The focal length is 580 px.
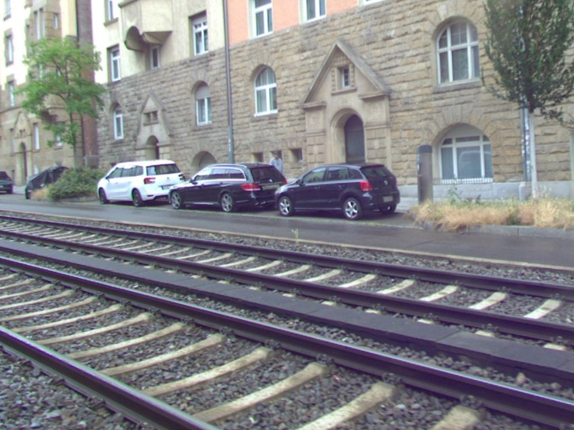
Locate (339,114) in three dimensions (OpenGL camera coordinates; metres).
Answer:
(1.93, 3.56, -21.13)

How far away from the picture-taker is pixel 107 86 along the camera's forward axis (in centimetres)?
3429

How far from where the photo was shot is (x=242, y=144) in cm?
2552

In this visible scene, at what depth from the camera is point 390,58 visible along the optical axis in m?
19.1

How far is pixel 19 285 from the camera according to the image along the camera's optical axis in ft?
29.2

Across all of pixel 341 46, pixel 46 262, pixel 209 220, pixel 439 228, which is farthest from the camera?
pixel 341 46

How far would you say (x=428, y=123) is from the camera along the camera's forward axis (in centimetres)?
1821

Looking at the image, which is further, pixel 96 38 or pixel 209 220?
pixel 96 38

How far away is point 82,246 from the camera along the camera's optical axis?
43.8 feet

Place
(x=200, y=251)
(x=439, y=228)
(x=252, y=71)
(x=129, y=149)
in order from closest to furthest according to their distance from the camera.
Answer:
(x=200, y=251) < (x=439, y=228) < (x=252, y=71) < (x=129, y=149)

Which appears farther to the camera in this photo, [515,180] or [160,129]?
[160,129]

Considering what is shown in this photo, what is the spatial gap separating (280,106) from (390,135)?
5.73m

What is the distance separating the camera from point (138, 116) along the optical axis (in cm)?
3176

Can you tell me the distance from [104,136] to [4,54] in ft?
56.7

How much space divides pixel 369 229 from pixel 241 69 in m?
13.9

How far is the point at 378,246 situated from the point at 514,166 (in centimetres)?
762

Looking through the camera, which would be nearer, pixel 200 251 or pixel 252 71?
pixel 200 251

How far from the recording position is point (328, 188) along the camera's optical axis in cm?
1542

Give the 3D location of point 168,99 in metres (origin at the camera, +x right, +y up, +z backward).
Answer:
(-5.77, 5.58, -29.64)

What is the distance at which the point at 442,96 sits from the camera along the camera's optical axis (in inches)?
696

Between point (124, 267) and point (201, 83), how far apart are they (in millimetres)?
19703

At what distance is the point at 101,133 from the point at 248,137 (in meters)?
13.7

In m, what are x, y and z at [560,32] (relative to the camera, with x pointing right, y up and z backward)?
(5.55, 3.59, -11.05)
